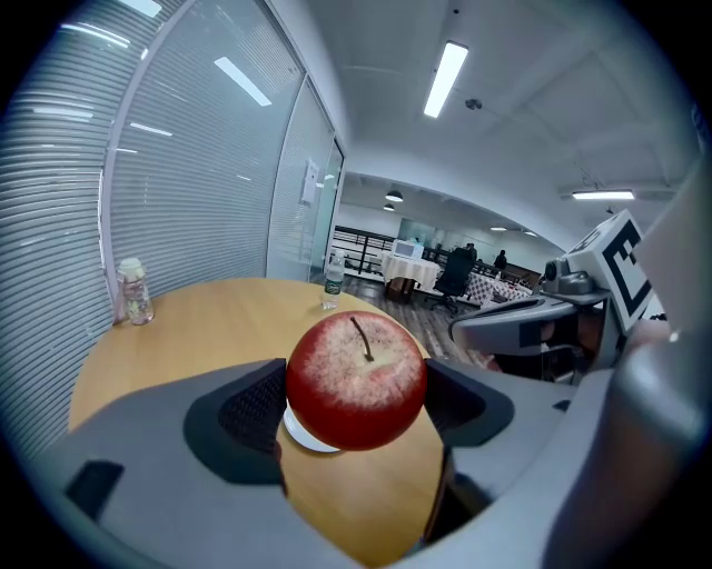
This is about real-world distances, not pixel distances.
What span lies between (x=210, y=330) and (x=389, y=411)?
537 mm

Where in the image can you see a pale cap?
[132, 269]

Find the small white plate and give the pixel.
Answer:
(307, 433)

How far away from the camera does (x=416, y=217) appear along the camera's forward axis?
4241mm

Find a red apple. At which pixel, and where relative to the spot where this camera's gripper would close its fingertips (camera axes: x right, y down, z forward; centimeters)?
[357, 380], offset (-0.7, -1.6, -5.1)

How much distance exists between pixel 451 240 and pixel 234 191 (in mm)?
4942

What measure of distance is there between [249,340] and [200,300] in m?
0.308

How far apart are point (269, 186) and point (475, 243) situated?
17.084 ft

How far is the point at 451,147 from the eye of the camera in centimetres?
248.9

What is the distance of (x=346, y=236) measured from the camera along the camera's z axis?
150.70 inches

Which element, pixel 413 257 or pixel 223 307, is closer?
pixel 223 307

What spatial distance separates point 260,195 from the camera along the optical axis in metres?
1.007

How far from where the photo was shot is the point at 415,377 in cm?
6.3

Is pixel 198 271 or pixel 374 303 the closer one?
pixel 198 271

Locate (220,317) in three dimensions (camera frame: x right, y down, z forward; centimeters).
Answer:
(-42.6, 10.8, 44.3)

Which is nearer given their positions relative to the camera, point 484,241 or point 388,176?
point 388,176

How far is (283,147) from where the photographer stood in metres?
1.024

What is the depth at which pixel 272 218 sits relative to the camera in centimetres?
122.2

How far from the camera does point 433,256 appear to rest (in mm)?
3451

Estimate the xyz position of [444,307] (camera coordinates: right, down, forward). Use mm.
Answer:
(1684, 459, 2955)

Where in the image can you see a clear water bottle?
(334, 280)
